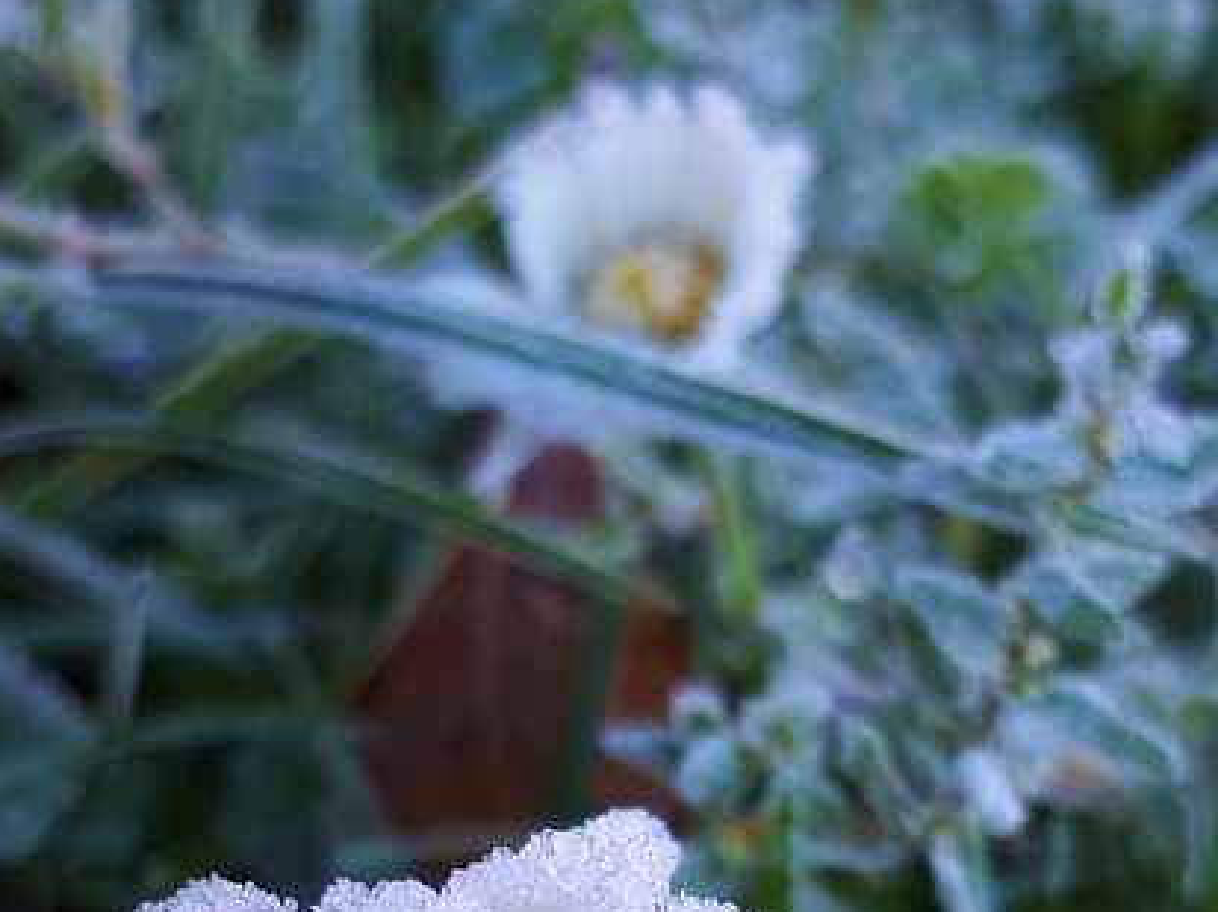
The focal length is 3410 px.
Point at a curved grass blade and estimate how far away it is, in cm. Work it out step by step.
Pixel: (552, 370)
Endpoints: (101, 273), (1013, 512)
Size in the image = √((1013 − 101)² + (512 − 273)²) = 943 px
Real size ≈ 3.4 cm
Distance from the camera = focal length × real size / size in the image = 3410 × 3.4 / 943 = 12.3 cm
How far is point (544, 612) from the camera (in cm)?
14.6
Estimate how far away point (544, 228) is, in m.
0.14
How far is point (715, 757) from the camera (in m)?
0.12
